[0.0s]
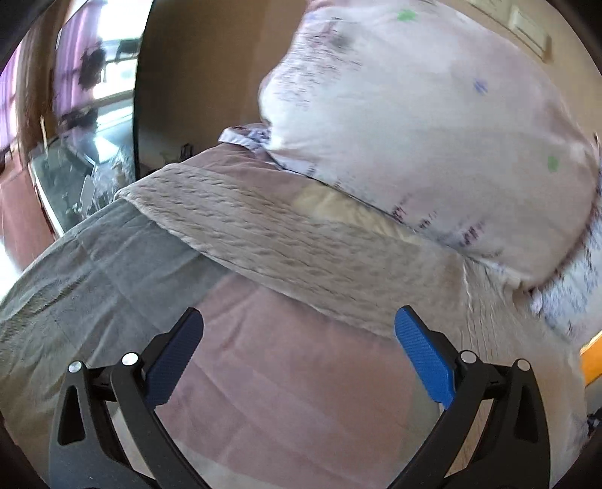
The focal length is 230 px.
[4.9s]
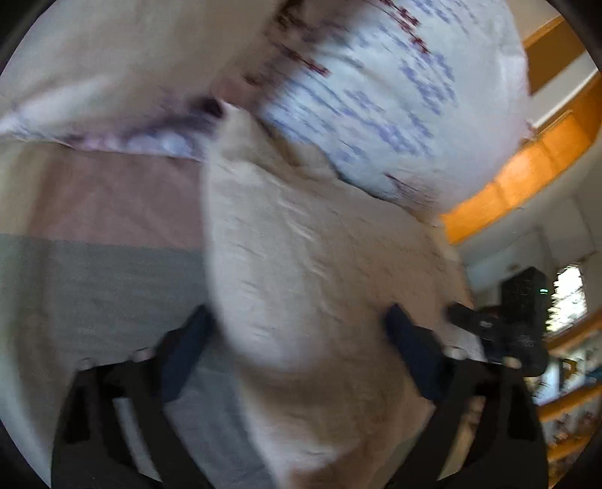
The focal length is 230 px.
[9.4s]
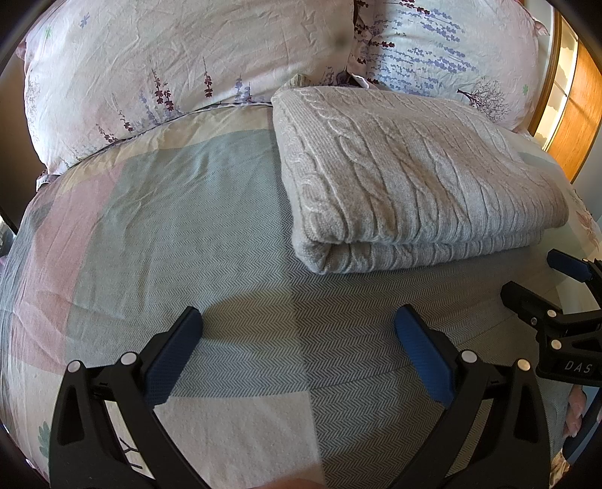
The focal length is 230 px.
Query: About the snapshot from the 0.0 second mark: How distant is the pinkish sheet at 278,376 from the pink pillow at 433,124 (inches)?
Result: Around 10.0 inches.
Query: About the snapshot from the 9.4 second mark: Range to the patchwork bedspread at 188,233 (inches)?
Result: Around 5.5 inches.
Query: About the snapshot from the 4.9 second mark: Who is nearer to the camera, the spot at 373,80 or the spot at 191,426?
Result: The spot at 191,426.
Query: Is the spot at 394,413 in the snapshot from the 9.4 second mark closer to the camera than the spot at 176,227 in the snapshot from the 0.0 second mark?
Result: Yes.
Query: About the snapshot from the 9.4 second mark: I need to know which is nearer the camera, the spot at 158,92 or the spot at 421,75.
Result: The spot at 158,92.
